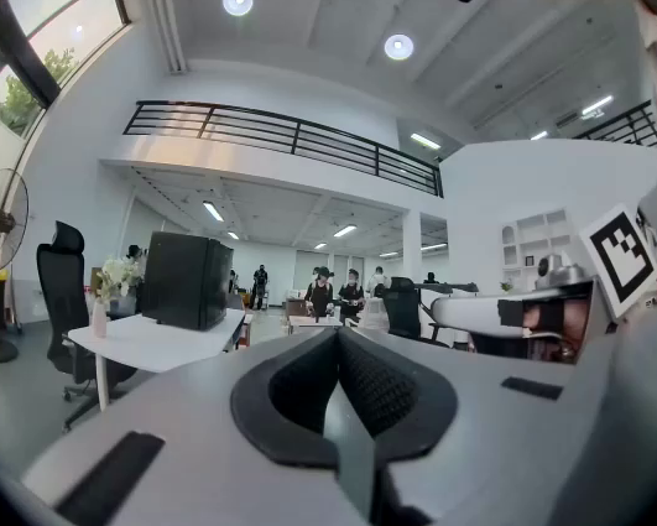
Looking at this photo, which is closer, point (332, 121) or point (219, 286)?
point (219, 286)

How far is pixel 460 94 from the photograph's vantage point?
3.011 m

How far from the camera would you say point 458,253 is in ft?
9.855

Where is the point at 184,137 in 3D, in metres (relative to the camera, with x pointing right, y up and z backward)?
(-2.149, 1.750, -1.975)

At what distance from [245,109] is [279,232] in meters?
3.726

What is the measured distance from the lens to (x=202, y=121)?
2174mm

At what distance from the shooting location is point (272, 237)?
6.133 meters

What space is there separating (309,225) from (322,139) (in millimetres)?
2407

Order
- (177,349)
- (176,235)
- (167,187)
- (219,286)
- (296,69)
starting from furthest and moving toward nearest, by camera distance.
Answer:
(167,187) > (296,69) > (219,286) > (176,235) > (177,349)

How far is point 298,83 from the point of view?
2.714 m

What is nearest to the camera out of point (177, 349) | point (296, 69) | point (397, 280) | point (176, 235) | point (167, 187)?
point (177, 349)

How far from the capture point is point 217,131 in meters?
2.241

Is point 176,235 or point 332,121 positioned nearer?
point 176,235

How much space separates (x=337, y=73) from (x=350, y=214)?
313.2 cm

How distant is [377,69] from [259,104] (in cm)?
291.2

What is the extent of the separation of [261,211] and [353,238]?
2927mm

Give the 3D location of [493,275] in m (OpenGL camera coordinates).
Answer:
(2.541, -0.271, -2.326)

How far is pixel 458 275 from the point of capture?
298.7 cm

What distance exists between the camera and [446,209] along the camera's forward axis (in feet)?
10.625

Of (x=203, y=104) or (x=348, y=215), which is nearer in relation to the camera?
(x=203, y=104)

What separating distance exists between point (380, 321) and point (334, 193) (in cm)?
189.0

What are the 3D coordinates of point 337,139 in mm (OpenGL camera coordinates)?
(139, 2166, -2831)

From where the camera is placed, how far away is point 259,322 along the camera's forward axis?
496.7 cm
